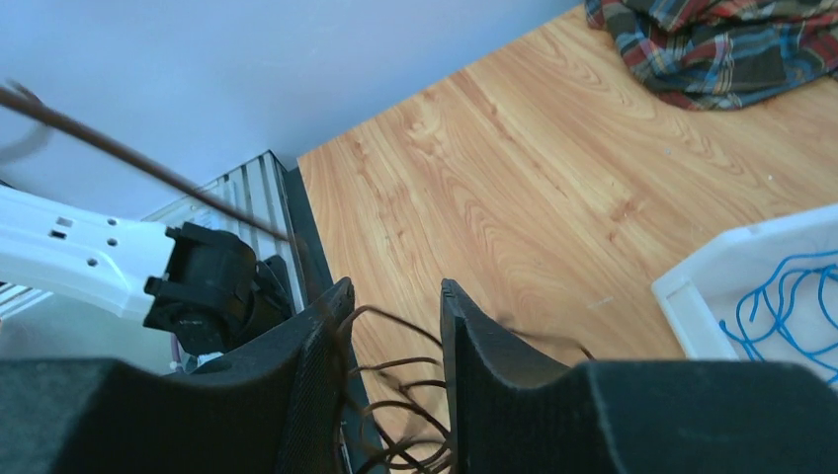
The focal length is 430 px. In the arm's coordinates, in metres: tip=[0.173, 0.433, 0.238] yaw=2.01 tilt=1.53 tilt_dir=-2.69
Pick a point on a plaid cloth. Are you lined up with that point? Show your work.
Plaid cloth: at (716, 54)
Going straight down, the gripper lands at: (498, 436)
Gap right in the picture ~ 0.262 m
Gap up in the picture ~ 0.320 m
Picture right, in the arm's axes = (cos(yaw), sin(yaw)) = (cos(2.01), sin(2.01)) = (-0.425, 0.905)
Picture up, in the arm's axes = (-sin(yaw), cos(yaw)) = (-0.905, -0.425)
Move = gap right * picture right + gap up * picture up = 0.262 * (-0.425, 0.905) + 0.320 * (-0.905, -0.425) = (-0.401, 0.101) m
Target = tip + move = (0.173, 0.433) + (-0.401, 0.101) = (-0.228, 0.534) m
Distance to move = sqrt((-0.401)**2 + 0.101**2) = 0.414 m
Lined up (within 0.02 m)? 0.414 >= 0.02, so no
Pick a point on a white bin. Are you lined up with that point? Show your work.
White bin: at (700, 290)
Going straight down, the gripper lands at: (498, 436)
Gap right in the picture ~ 0.158 m
Gap up in the picture ~ 0.077 m
Picture right, in the arm's axes = (cos(yaw), sin(yaw)) = (cos(2.01), sin(2.01)) = (-0.425, 0.905)
Picture up, in the arm's axes = (-sin(yaw), cos(yaw)) = (-0.905, -0.425)
Move = gap right * picture right + gap up * picture up = 0.158 * (-0.425, 0.905) + 0.077 * (-0.905, -0.425) = (-0.137, 0.110) m
Target = tip + move = (0.173, 0.433) + (-0.137, 0.110) = (0.036, 0.543) m
Distance to move = sqrt((-0.137)**2 + 0.110**2) = 0.176 m
Lined up (within 0.02 m)? 0.176 >= 0.02, so no
